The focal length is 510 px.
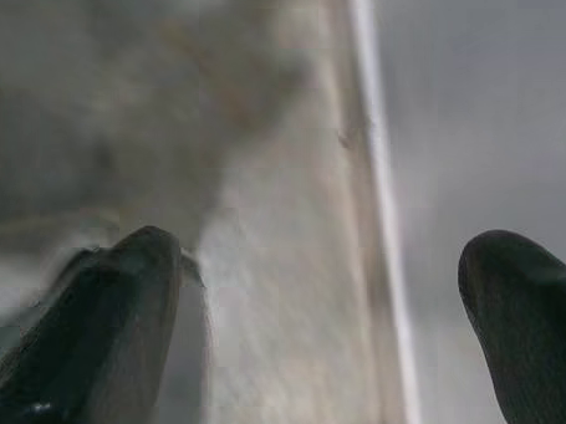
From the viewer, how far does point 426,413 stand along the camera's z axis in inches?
23.57

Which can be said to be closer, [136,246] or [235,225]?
[136,246]

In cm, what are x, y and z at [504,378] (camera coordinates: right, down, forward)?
(3.8, 2.8, 8.5)

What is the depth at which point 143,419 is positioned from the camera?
0.077m

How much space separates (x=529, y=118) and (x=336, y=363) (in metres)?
0.465

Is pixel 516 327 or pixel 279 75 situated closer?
pixel 516 327

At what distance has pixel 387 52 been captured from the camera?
1.698ft

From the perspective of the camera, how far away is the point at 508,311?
8.2 cm

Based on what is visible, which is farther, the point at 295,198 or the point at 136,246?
the point at 295,198

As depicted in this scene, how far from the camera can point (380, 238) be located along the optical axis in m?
0.632

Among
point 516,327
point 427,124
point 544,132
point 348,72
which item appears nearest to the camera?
point 516,327

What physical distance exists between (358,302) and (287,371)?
134 millimetres

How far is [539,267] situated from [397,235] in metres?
0.483

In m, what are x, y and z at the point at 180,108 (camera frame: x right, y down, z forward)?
(-0.125, -0.127, 0.623)

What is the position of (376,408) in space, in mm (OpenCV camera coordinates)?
(134, 281, 714)

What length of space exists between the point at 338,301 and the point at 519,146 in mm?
393

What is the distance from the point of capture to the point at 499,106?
352 mm

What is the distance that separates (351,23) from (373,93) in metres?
0.087

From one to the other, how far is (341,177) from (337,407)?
322mm

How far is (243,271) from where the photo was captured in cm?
65.2

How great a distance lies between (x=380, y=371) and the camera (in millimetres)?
691

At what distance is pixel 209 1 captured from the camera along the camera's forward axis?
0.621m

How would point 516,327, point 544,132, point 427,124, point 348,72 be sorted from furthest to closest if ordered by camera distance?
1. point 348,72
2. point 427,124
3. point 544,132
4. point 516,327
